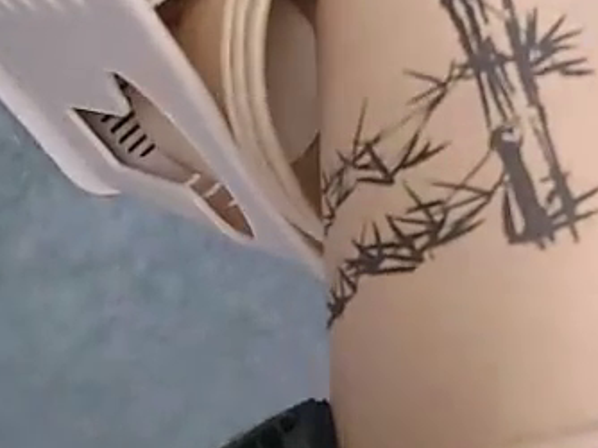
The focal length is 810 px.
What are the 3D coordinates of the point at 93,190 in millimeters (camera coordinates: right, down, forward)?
(-72, -11, 301)

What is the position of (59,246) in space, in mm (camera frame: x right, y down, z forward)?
(-84, 9, 300)

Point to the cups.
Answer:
(283, 67)

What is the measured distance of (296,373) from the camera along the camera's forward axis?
0.367 metres

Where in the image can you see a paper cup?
(530,226)

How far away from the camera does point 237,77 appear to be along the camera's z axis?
14.9cm

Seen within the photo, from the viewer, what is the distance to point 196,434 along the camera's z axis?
0.342 meters

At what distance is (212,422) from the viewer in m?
0.345

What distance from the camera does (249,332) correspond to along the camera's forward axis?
349 mm

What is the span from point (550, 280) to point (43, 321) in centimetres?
23.9

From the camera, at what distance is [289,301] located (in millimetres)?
359

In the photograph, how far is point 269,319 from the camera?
354mm

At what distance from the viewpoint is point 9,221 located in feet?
0.949

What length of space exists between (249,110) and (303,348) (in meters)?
0.229
